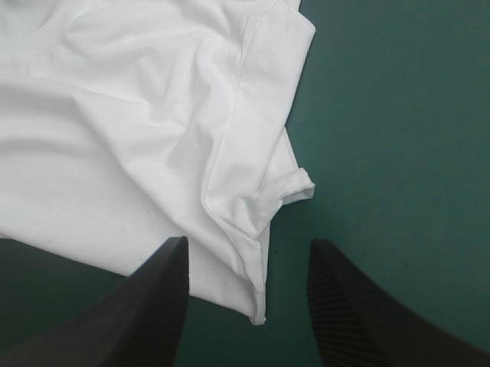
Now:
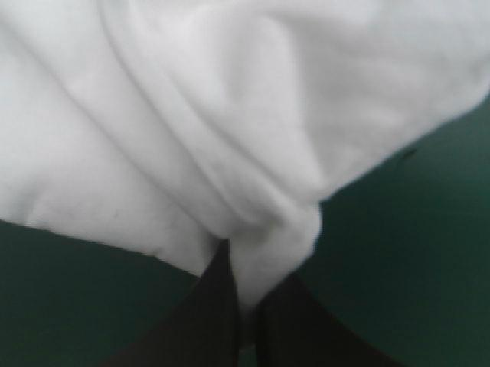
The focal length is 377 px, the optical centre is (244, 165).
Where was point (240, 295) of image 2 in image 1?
on the gripper
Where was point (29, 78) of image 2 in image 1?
[155, 218]
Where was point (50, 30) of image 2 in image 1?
[169, 203]
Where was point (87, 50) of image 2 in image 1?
[180, 211]
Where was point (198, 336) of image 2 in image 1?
on the gripper
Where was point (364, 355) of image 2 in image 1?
on the gripper
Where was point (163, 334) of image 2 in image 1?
on the gripper
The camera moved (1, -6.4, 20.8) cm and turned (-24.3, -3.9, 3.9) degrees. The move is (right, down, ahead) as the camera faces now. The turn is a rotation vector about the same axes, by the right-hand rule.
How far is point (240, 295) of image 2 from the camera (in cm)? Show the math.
In image 1: it moves with the camera, so can't triangulate
Estimated depth ≈ 9.6 cm
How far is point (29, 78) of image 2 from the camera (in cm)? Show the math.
In image 1: (155, 218)
Lens distortion: small
Without the rotation = (155, 218) rotated by (24.3, 3.9, -3.9) degrees = (178, 61)
Disparity in x = 178 - 29 = 149 px
Pixels from centre = 178 - 244 = -66 px
Depth = (focal length * move right - pixels from centre * move ahead) / disparity = (377 * 1 - (-66) * 20.8) / 149 = (377 - (-1372.8)) / 149 = 1749.8 / 149 = 11.7 cm
